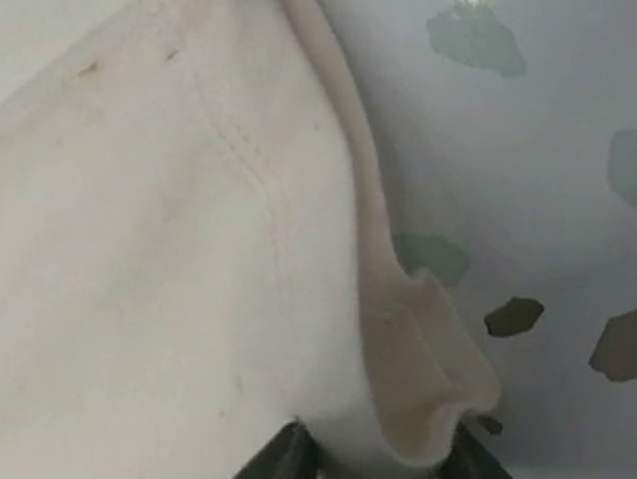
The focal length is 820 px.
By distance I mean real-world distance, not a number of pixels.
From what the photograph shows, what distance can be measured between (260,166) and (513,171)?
4.4 cm

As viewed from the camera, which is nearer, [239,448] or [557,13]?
[557,13]

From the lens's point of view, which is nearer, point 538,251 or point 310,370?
point 538,251

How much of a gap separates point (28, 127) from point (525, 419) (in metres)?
0.107

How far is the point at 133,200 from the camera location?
156 mm

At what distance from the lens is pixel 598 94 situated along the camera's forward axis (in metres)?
0.121

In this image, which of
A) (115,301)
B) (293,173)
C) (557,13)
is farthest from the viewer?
(115,301)

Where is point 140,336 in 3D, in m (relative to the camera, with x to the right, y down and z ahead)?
(-0.036, 0.020, 0.167)

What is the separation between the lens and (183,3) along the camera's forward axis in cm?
14.1

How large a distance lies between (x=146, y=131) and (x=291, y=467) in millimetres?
68

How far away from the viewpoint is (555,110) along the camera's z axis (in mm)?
124

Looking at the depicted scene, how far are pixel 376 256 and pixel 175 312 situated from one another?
0.045m

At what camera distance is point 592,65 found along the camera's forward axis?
0.120m

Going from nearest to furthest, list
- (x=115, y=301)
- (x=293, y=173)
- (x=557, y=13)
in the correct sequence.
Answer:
(x=557, y=13)
(x=293, y=173)
(x=115, y=301)

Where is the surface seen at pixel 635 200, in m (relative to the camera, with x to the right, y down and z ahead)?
(0.049, -0.006, 0.123)

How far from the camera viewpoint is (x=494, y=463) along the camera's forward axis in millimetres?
115

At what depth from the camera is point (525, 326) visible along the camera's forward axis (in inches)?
5.31

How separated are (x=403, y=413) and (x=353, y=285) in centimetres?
2.5

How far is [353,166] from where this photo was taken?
0.453 feet

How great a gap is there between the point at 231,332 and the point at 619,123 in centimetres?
8.0

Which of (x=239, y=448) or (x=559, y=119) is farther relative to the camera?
(x=239, y=448)

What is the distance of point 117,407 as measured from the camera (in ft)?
0.576

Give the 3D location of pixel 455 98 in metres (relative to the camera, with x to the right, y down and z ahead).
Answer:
(0.021, -0.022, 0.129)
